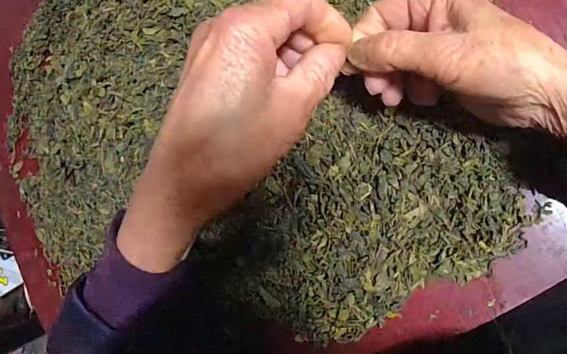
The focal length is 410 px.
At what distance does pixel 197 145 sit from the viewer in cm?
16.1

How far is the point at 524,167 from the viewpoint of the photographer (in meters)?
0.238

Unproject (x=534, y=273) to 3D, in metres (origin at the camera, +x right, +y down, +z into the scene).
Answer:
(0.168, 0.064, 0.233)

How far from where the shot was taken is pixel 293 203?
26.4 cm

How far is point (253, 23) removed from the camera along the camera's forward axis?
160 millimetres

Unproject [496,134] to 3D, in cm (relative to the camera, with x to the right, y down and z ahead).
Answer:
(13.8, -3.1, 24.1)

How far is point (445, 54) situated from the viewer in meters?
0.170

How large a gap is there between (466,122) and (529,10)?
103mm

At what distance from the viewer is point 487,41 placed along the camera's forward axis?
16.0cm

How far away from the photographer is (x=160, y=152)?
0.542 feet

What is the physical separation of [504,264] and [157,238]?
21.6 centimetres

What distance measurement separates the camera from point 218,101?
0.160m

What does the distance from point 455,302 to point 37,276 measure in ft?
1.322

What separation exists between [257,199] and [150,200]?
0.109 m

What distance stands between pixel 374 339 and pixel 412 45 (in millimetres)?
198

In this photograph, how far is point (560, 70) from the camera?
0.496 feet

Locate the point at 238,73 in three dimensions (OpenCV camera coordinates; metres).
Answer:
(-0.019, -0.041, 0.161)

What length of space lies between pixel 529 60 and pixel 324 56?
0.320ft
